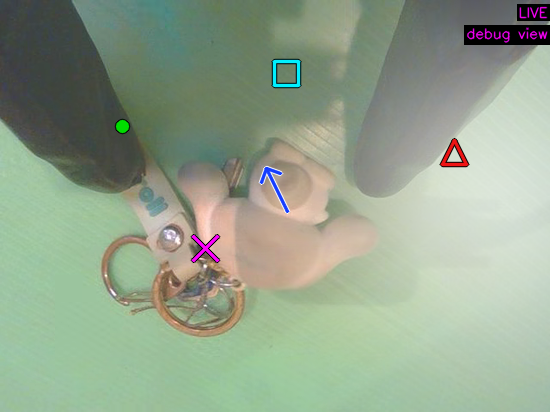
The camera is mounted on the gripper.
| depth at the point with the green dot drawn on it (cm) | 8.7 |
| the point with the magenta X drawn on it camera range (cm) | 9.8 |
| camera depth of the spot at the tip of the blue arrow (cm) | 9.0 |
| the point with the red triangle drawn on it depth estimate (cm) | 10.6 |
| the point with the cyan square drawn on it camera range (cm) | 10.0 |
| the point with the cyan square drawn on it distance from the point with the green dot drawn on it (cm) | 4.7 |
